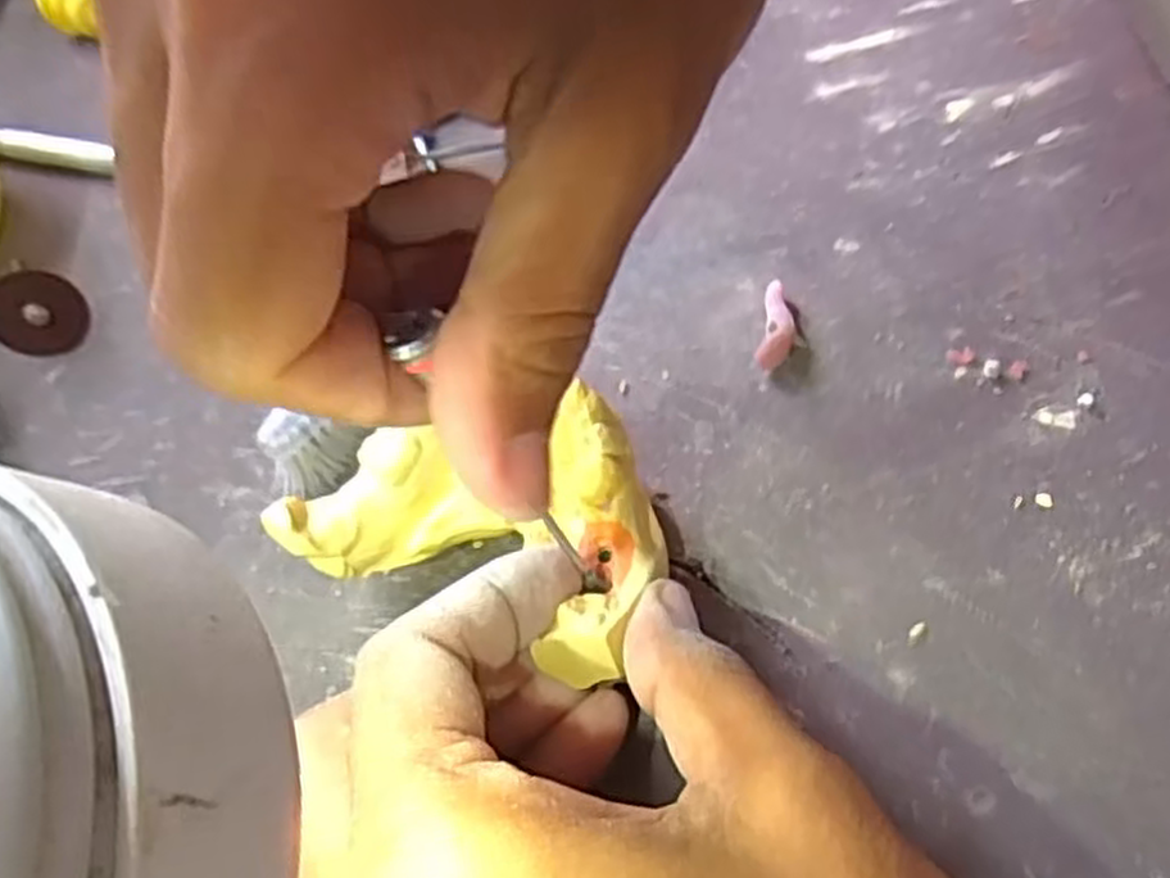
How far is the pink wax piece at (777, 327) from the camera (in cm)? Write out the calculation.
Edges: (780, 281), (766, 375)
Real span ≈ 2.2 cm
Apparent span = √((780 − 766)² + (375 − 281)²) = 95 px
Focal length ≈ 970 px
Distance from the camera = focal length × real span / apparent span = 970 × 2.2 / 95 = 22.5 cm
